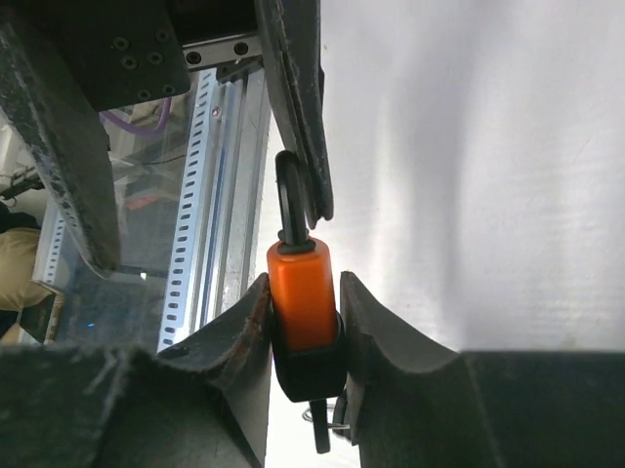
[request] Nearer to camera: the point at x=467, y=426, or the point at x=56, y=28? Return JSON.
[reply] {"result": "point at x=467, y=426"}
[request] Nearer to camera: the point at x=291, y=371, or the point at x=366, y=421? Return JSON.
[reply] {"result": "point at x=366, y=421"}
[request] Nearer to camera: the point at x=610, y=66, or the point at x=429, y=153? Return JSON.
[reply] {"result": "point at x=610, y=66"}
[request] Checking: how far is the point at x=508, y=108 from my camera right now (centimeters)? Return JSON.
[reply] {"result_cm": 19.3}
